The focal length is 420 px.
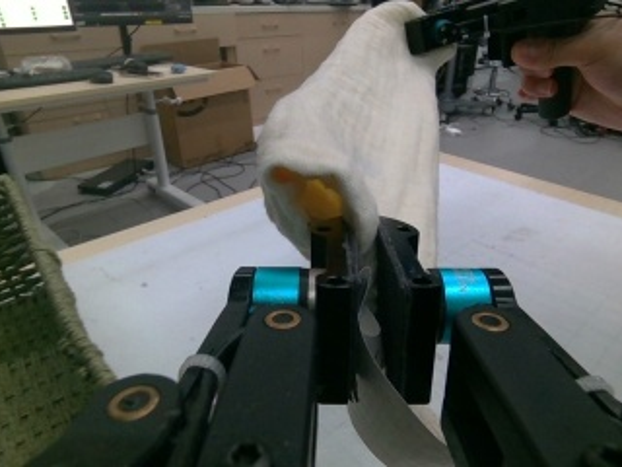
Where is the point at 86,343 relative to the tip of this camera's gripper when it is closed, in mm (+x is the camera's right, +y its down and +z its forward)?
(-109, 40, 70)

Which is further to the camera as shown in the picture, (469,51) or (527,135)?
(469,51)

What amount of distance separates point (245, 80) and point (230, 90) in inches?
4.81

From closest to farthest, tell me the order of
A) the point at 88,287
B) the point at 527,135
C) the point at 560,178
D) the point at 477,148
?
the point at 88,287 → the point at 560,178 → the point at 477,148 → the point at 527,135

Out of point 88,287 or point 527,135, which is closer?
point 88,287

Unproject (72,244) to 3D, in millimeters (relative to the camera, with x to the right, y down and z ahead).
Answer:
(-1015, 46, 1810)

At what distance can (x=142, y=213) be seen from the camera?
2.039 m

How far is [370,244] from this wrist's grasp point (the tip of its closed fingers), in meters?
0.009

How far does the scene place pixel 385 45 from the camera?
0.916 feet

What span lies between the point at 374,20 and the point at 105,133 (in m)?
1.859

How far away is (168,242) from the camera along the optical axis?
0.497 meters

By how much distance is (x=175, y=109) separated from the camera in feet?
7.740

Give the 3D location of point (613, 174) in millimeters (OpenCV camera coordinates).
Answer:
(1812, -356, 2477)

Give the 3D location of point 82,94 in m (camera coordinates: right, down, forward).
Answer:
(-0.731, -0.445, 1.356)

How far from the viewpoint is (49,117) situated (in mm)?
2213

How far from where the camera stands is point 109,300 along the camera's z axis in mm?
403

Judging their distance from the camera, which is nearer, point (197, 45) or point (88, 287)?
point (88, 287)

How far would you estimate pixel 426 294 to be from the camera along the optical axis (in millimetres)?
82

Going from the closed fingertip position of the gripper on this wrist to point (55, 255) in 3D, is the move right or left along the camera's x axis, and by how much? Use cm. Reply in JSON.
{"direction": "left", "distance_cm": 16.3}

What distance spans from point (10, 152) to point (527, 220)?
5.910 ft

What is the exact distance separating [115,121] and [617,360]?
1993 millimetres

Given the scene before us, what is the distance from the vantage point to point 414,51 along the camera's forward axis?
11.94 inches

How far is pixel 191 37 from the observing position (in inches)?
103.15

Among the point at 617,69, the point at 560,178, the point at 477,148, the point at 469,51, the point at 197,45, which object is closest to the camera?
the point at 617,69

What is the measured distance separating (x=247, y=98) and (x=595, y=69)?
8.294 ft

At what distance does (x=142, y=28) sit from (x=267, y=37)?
2.979 feet

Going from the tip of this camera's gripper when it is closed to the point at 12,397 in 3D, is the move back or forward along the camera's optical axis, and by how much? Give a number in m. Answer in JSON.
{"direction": "forward", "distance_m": 0.182}
